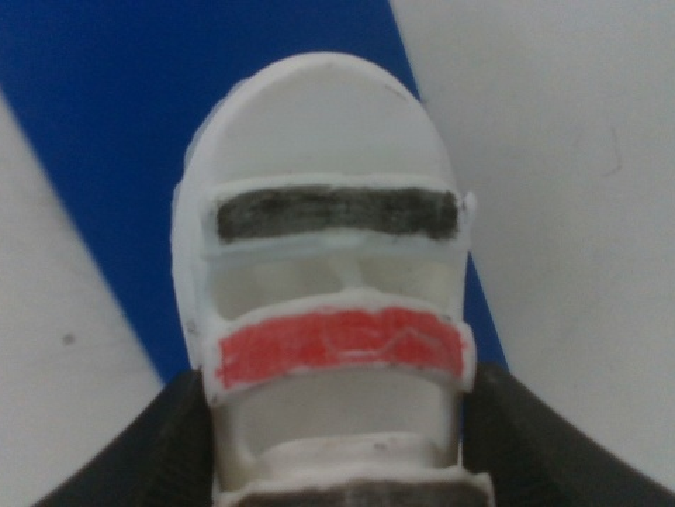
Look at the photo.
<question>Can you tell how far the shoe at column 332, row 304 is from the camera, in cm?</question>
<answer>10.1</answer>
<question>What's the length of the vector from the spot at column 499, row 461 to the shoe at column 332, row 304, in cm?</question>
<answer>3.5</answer>
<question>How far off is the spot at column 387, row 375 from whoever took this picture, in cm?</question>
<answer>10.1</answer>
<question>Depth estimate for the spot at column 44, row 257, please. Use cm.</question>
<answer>15.5</answer>
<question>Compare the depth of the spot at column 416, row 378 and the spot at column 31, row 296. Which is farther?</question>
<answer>spot at column 31, row 296</answer>
